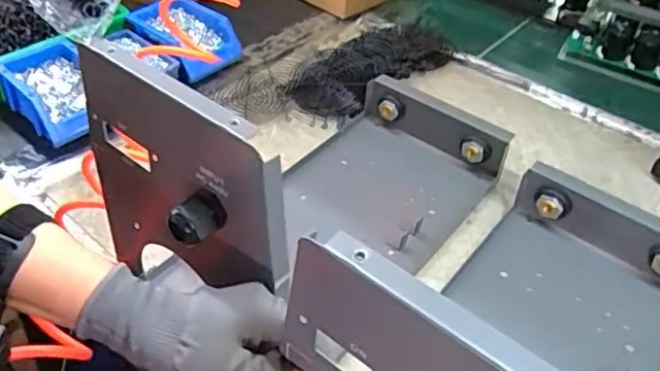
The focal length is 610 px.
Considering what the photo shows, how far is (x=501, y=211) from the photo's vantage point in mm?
756

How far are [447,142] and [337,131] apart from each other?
149 millimetres

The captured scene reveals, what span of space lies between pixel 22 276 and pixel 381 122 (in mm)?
574

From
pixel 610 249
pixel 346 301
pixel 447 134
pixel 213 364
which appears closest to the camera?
pixel 346 301

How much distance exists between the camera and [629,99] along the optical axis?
37.23 inches

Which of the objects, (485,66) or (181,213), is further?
(485,66)

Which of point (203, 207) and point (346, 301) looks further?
point (203, 207)

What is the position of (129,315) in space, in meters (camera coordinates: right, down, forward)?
(-0.119, 0.075, 0.368)

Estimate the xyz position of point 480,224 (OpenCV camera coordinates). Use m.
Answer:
(0.175, 0.043, 0.739)

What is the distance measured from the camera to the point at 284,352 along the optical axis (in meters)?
0.370

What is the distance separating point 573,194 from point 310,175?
1.011 ft

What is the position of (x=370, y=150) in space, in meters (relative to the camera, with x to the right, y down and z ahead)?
(0.054, -0.050, 0.831)

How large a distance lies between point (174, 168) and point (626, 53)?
0.840m

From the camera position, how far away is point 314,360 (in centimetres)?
35.3

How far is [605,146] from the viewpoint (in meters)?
0.883

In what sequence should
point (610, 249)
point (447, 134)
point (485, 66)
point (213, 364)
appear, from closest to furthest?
point (213, 364) → point (610, 249) → point (447, 134) → point (485, 66)

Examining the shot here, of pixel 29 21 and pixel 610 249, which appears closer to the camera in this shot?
pixel 610 249

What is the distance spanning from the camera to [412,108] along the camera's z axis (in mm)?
820

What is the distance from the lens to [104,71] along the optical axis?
1.345 ft

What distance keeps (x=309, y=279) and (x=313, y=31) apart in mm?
821

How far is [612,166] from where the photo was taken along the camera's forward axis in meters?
0.841

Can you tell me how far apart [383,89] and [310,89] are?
0.116m

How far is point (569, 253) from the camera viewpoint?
720 mm
